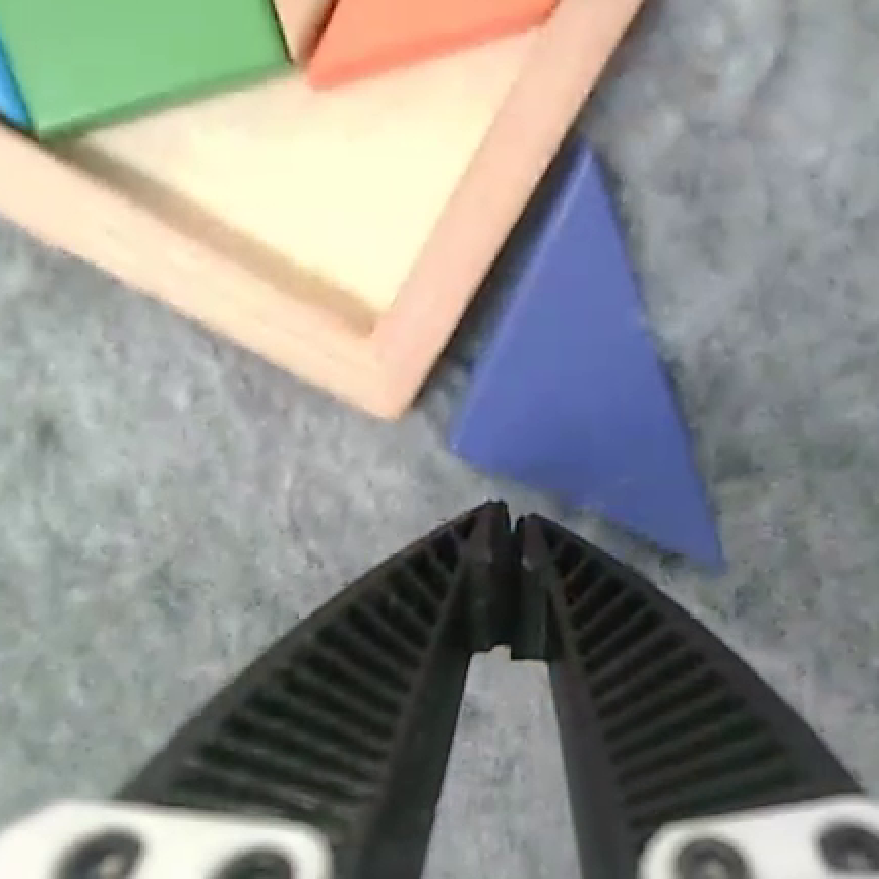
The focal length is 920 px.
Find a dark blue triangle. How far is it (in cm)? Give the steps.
Location: (578, 381)
Endpoints: (452, 416), (657, 350)
Span in the image = sqrt((657 - 452)**2 + (416 - 350)**2) = 215 px
True span ~ 3.3 cm
Depth = focal length * true span / span in the image = 920 * 3.3 / 215 = 14.1 cm
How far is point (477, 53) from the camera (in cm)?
13.0
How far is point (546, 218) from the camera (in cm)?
13.5
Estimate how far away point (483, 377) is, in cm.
13.9
